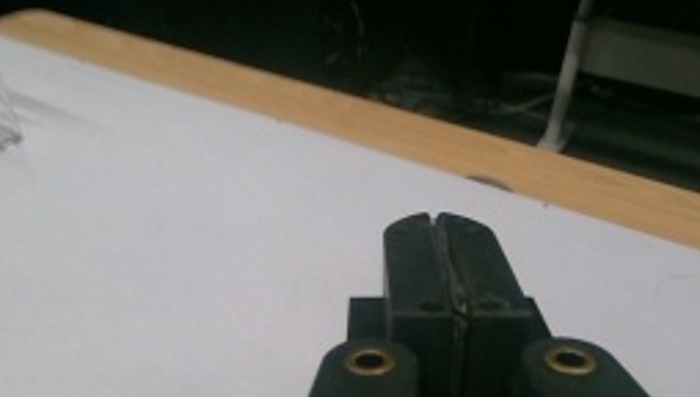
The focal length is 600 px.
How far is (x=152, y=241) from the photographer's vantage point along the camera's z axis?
0.334m

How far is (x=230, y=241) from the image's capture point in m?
0.335

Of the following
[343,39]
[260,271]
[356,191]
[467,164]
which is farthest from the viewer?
[343,39]

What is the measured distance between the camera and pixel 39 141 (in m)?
0.419

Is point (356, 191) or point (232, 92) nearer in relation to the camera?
point (356, 191)

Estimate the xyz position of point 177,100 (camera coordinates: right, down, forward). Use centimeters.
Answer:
(-13.1, -7.4, 47.0)

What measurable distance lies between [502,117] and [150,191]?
1.630 metres

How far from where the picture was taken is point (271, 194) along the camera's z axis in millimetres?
371

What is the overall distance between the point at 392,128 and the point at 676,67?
1.292 metres

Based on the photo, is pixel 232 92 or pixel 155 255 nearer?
pixel 155 255

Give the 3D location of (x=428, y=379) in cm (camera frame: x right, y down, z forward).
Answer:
(1.0, 2.3, 7.6)

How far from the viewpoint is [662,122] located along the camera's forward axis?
71.83 inches

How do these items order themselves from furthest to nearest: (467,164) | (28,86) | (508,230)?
(28,86)
(467,164)
(508,230)

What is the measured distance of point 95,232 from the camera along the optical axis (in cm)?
33.9

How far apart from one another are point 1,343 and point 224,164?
170 mm

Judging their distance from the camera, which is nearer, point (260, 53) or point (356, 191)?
point (356, 191)

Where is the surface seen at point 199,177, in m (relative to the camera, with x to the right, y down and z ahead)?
(-0.094, -0.013, 0.385)

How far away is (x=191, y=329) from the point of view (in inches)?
11.11

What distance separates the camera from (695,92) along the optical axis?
148.0cm

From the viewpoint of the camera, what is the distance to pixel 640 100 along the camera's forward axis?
1.867m

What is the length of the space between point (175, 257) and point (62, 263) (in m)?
0.057

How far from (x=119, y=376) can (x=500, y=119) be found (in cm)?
172.5

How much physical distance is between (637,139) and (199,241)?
1.698 m
